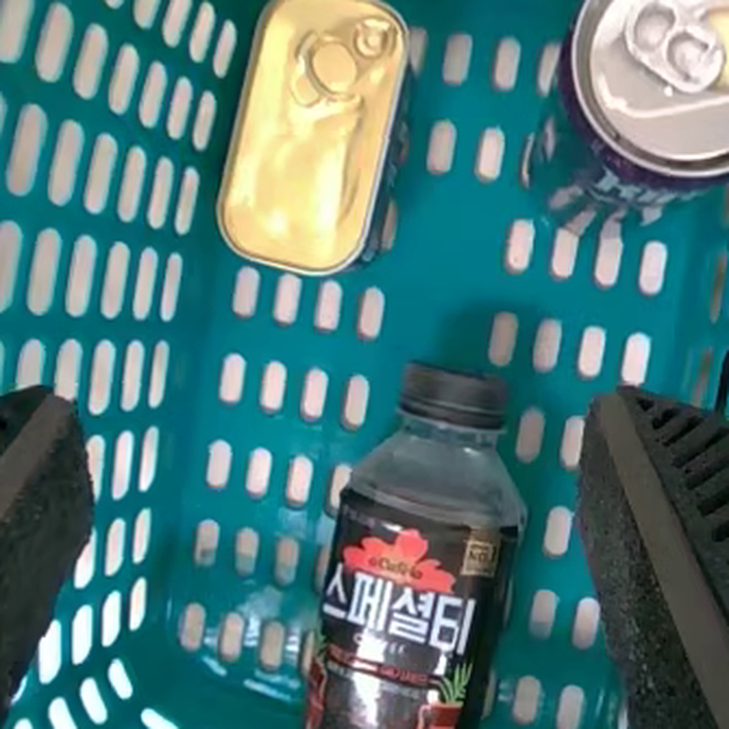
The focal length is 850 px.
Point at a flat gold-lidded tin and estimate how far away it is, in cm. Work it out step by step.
Pixel: (314, 131)
Endpoints: (239, 112), (389, 148)
Size in pixels = sqrt((389 - 239)**2 + (148 - 112)**2) = 154 px
Physical size ~ 5.7 cm
Distance = focal length * physical size / size in pixels = 850 * 5.7 / 154 = 31.5 cm
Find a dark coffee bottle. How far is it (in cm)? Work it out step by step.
Pixel: (421, 621)
Endpoints: (321, 581), (503, 623)
Size in pixels = sqrt((503 - 321)**2 + (623 - 581)**2) = 187 px
Physical size ~ 6.5 cm
Distance = focal length * physical size / size in pixels = 850 * 6.5 / 187 = 29.5 cm
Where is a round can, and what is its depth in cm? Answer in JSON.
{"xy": [690, 55], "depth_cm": 19.0}
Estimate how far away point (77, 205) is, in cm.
26.6
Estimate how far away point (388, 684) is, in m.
0.285
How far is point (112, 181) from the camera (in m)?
0.281
